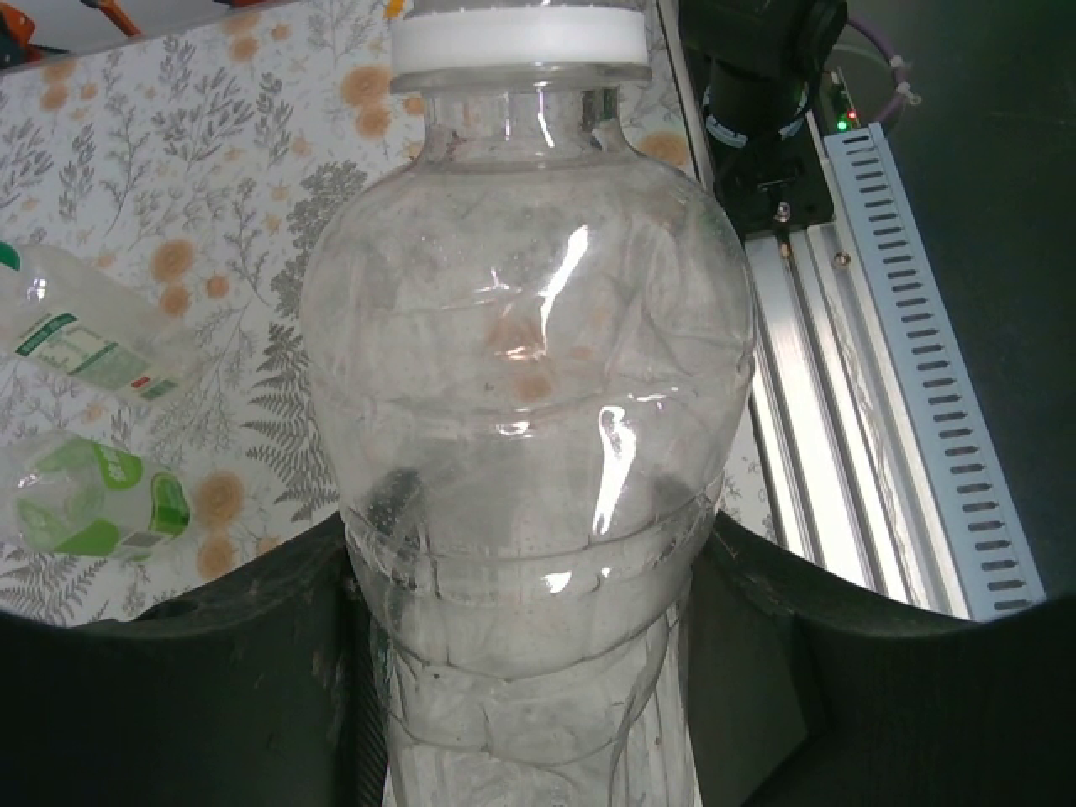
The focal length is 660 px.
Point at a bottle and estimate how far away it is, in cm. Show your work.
Location: (69, 320)
Edge pixels: (71, 376), (110, 279)
Apparent span = sqrt((110 - 71)^2 + (376 - 279)^2) = 105 px
Actual span: about 6.8 cm
Distance from the camera = focal length * actual span / apparent span = 660 * 6.8 / 105 = 42.7 cm
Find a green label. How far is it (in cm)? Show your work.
Location: (121, 469)
Edge pixels: (97, 464), (140, 478)
Apparent span = sqrt((140 - 97)^2 + (478 - 464)^2) = 45 px
Actual span: about 2.7 cm
Distance from the camera = focal length * actual span / apparent span = 660 * 2.7 / 45 = 39.6 cm
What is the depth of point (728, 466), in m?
0.41
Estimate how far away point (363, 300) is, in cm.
7.6
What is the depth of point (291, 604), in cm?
7.7
